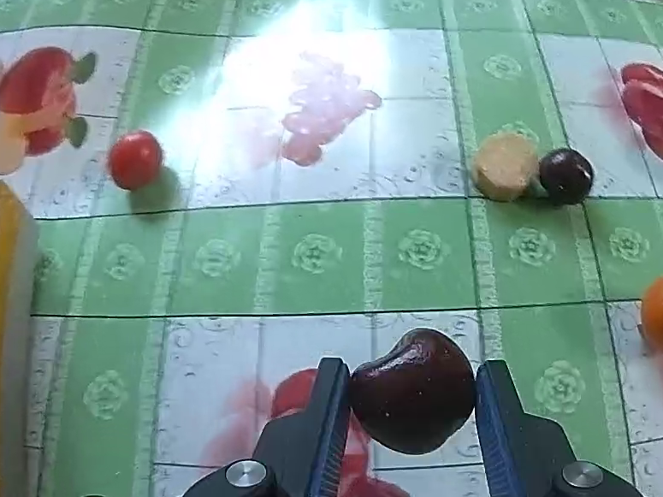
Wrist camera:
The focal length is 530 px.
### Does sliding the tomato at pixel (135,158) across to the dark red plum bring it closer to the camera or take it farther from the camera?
closer

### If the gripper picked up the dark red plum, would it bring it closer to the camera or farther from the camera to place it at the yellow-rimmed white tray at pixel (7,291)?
farther

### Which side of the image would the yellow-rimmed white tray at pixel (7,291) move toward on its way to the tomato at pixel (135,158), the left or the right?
right

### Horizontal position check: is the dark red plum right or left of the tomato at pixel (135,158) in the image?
right

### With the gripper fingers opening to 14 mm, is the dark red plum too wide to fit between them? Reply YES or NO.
YES

